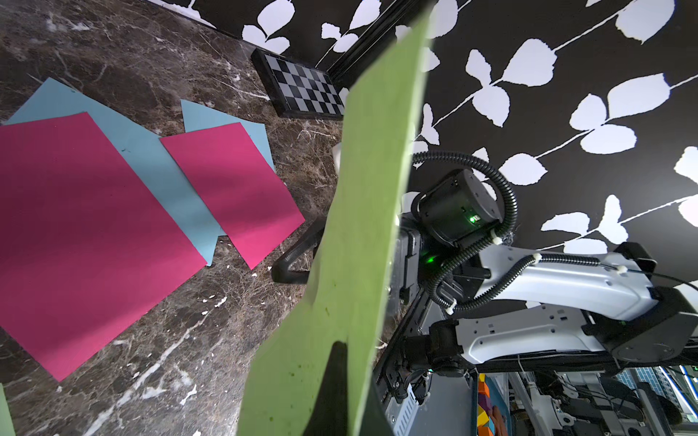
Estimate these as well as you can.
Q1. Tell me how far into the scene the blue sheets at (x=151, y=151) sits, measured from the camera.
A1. 31.9 centimeters

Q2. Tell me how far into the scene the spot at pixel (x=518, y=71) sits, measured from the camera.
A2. 61.1 centimeters

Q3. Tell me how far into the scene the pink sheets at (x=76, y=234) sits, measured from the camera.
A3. 23.9 centimeters

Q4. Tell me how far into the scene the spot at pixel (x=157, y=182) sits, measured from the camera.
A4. 31.0 centimeters

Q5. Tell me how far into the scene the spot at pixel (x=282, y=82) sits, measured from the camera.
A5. 55.1 centimeters

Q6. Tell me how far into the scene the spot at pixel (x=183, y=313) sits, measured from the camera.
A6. 28.1 centimeters

